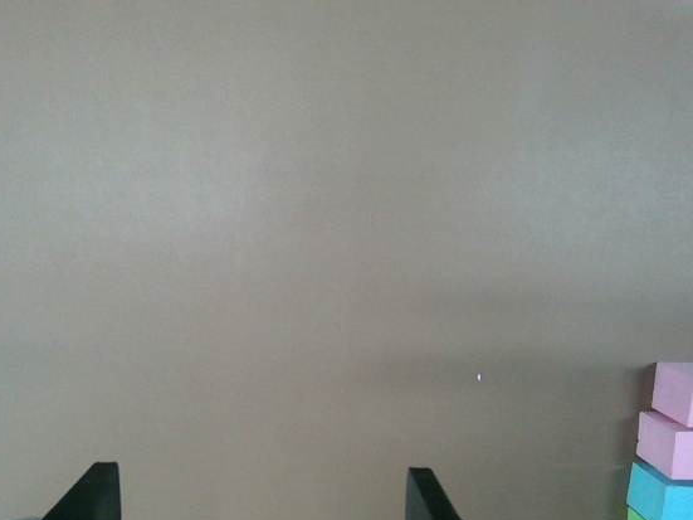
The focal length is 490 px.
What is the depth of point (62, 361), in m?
0.634
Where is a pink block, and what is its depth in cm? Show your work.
Pixel: (674, 393)
Endpoints: (672, 363), (672, 419)
Span in the image = 419 - 363 = 56 px
Actual span ~ 6.9 cm
Depth = focal length * actual span / span in the image = 490 * 6.9 / 56 = 60.4 cm
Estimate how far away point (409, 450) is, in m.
0.635
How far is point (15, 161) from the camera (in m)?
0.600
